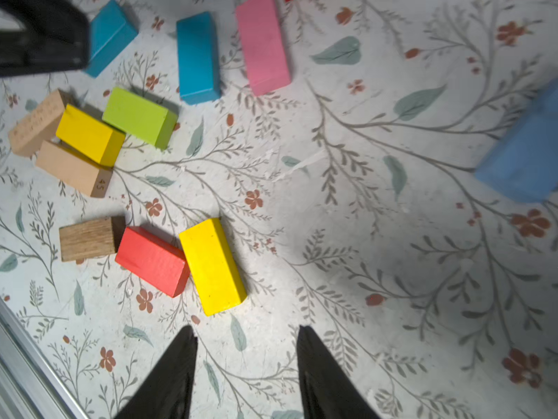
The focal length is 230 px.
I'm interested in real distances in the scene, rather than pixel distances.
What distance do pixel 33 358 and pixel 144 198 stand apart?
0.19 meters

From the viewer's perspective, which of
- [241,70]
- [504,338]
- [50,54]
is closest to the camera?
[50,54]

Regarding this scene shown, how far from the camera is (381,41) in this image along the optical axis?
0.17 meters

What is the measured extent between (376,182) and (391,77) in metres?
0.07

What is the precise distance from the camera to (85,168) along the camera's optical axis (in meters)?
0.18

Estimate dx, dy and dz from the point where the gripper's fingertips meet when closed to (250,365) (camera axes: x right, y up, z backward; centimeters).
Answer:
(-1.0, -5.9, -7.9)

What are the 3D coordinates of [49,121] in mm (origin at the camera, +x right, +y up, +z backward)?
(-214, 76, -190)

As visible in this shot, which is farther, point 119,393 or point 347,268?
point 119,393

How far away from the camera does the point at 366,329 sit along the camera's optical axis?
0.16m

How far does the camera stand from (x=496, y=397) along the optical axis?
0.15 metres

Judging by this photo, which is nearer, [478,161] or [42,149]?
[478,161]

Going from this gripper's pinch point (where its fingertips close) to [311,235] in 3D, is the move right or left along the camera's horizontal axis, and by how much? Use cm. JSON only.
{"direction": "right", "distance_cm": 3.4}

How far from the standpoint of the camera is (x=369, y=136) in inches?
6.61

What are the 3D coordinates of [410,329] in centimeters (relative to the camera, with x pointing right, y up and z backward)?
(8.1, -7.0, -16.1)

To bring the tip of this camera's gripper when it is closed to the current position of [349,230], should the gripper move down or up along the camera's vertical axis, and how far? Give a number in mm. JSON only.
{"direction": "up", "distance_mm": 36}

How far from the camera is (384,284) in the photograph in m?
0.16

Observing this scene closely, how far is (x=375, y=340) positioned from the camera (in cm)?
16.3

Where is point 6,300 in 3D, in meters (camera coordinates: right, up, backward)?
(-0.284, -0.089, -0.208)

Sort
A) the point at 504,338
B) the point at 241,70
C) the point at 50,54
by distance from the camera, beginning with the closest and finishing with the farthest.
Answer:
1. the point at 50,54
2. the point at 504,338
3. the point at 241,70

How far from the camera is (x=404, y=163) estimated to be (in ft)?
0.54

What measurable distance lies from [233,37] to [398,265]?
20.0cm

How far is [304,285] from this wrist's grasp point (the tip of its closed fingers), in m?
0.08

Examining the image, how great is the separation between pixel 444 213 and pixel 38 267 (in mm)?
346

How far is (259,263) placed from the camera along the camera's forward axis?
0.577ft

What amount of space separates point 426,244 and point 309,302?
82mm

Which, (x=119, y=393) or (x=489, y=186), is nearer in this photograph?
(x=489, y=186)

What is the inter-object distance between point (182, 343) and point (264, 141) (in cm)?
13.7
